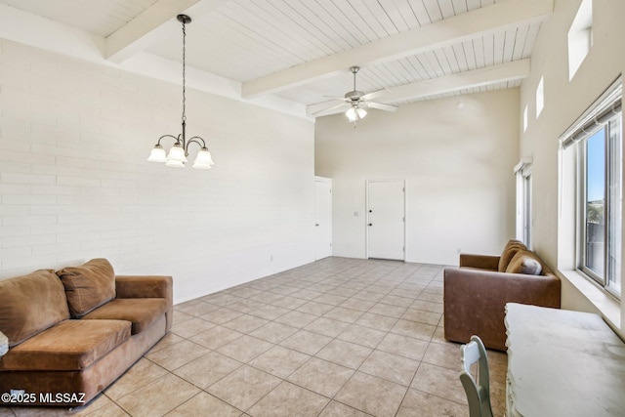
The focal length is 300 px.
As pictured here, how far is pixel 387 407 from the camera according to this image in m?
2.06

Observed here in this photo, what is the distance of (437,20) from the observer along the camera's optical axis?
3361 mm

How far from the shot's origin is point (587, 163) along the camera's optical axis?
2.45 meters

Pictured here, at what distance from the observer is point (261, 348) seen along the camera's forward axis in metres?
2.93

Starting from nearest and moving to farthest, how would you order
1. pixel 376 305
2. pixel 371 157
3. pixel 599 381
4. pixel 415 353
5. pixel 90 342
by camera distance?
pixel 599 381, pixel 90 342, pixel 415 353, pixel 376 305, pixel 371 157

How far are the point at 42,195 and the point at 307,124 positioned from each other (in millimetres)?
4858

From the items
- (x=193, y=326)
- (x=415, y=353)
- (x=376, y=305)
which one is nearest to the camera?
(x=415, y=353)

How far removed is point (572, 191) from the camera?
2.62 metres

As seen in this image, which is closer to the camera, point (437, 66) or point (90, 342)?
point (90, 342)

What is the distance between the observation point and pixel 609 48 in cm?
162

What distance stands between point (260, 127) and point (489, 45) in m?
3.77

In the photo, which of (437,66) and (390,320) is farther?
(437,66)

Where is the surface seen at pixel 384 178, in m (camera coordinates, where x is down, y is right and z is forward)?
(-0.73, 1.74, 7.15)

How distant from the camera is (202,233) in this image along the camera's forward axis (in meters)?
4.54

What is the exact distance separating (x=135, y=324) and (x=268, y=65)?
3820 mm

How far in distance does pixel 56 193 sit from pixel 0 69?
121cm

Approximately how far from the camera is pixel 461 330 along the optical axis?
2949 mm

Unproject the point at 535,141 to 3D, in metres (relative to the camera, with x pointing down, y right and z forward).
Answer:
(-0.89, 2.95, 3.90)

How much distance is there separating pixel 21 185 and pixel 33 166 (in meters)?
0.21

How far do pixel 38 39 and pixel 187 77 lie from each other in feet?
5.39

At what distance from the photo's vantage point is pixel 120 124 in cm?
361

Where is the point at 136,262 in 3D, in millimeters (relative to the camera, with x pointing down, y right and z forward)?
(684, -2246, 3760)

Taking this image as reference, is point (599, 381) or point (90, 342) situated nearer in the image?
point (599, 381)
